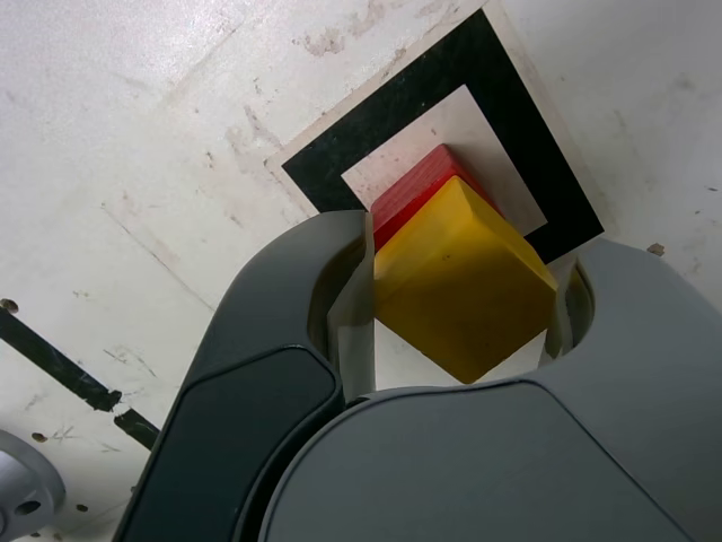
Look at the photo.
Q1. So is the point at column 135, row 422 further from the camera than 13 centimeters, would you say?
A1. Yes.

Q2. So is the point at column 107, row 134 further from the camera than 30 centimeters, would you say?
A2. No.

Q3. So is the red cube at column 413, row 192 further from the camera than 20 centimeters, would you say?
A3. No.

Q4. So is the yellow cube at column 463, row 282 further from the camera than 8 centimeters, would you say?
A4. Yes.

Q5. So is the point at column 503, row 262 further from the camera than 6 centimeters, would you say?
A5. Yes.

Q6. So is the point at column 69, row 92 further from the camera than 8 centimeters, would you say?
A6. Yes.

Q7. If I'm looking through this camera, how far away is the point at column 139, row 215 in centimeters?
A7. The point at column 139, row 215 sits about 20.2 centimeters away.

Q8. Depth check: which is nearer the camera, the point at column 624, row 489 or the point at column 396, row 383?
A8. the point at column 624, row 489

